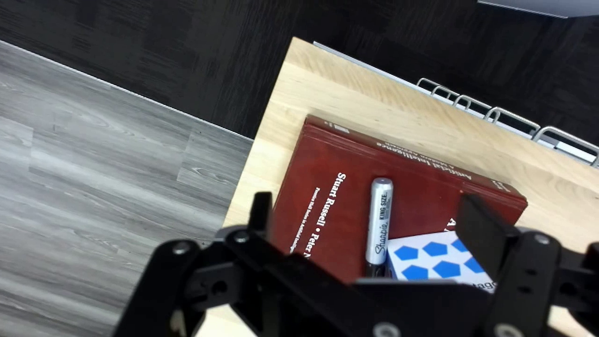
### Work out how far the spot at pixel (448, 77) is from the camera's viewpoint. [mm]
Close to 1190 mm.

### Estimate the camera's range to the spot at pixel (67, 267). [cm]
150.5 cm from the camera.

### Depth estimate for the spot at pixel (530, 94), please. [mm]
The camera is 1205 mm from the spot at pixel (530, 94).

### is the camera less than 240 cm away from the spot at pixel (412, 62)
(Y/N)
Y

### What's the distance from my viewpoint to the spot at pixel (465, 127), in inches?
Maybe 14.2 in.

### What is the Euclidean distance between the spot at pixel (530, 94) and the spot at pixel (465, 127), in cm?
Close to 107.6 cm.

